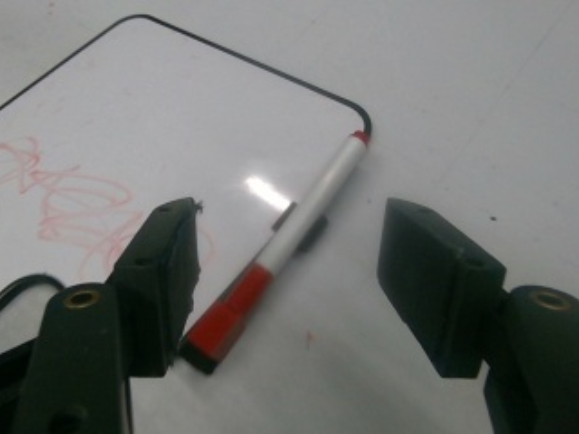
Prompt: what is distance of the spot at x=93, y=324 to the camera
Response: It's about 6.1 cm away.

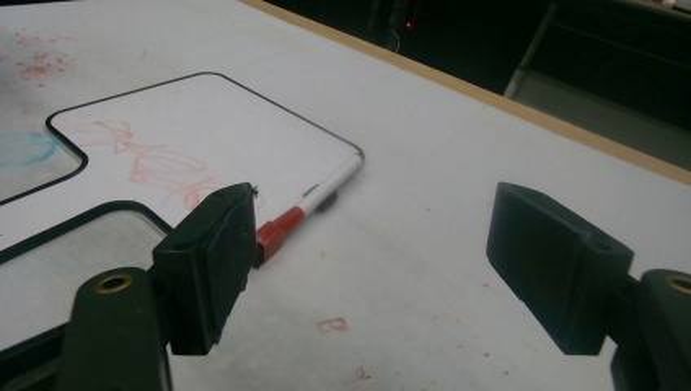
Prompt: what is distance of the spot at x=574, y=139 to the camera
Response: It's about 41.3 cm away.

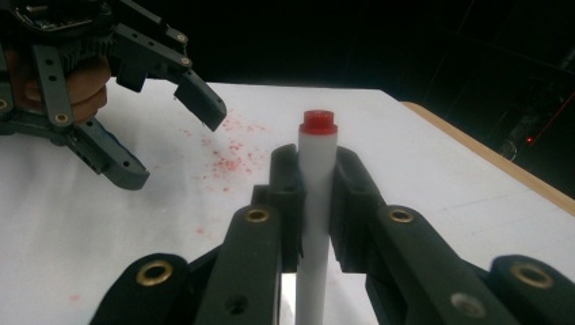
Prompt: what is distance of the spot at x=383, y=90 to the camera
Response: It's about 149.0 cm away.

